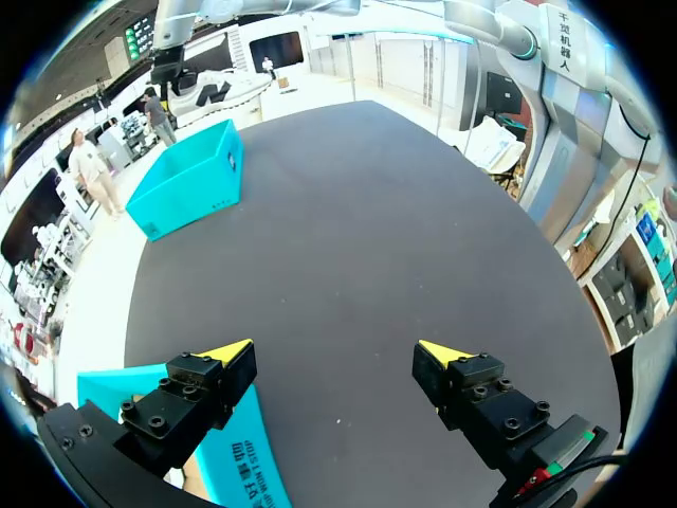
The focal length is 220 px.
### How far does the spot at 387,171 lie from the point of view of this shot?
50.6 centimetres

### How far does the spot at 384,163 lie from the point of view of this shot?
53.2 centimetres

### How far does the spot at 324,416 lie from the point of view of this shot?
23.0 centimetres

